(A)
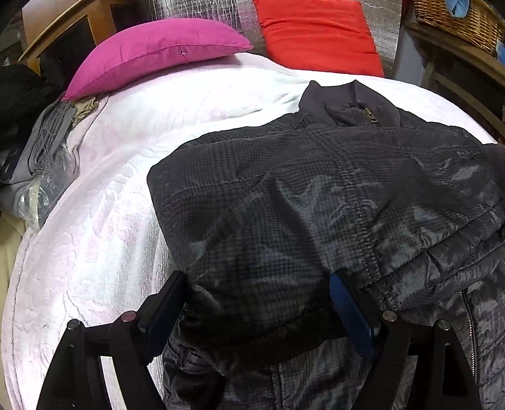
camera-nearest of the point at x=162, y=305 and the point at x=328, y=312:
the point at x=162, y=305
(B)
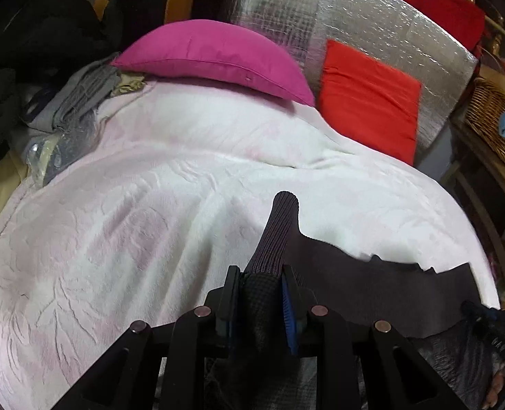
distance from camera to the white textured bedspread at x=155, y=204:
262 mm
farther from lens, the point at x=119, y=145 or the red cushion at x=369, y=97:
the red cushion at x=369, y=97
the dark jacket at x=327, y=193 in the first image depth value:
122 mm
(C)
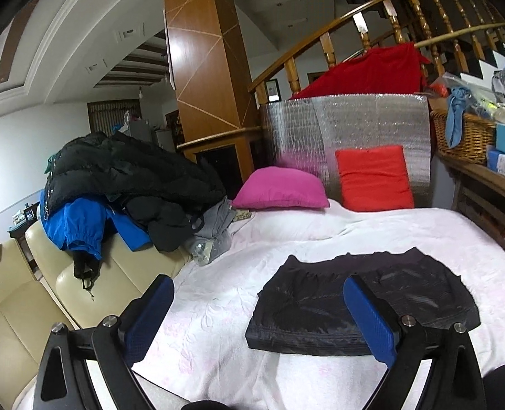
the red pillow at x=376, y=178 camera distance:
954 mm
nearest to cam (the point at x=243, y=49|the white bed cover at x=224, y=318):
the white bed cover at x=224, y=318
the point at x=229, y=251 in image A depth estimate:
107 mm
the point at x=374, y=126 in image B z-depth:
557 mm
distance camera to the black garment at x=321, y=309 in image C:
378 mm
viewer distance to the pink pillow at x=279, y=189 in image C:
853 mm
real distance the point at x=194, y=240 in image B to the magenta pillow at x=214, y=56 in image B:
312 mm
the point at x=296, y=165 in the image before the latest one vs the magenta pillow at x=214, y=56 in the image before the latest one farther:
the point at x=296, y=165 in the image before the latest one
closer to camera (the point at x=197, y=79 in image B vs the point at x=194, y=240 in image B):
the point at x=194, y=240 in image B
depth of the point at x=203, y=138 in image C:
1130 mm
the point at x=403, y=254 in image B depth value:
300 mm
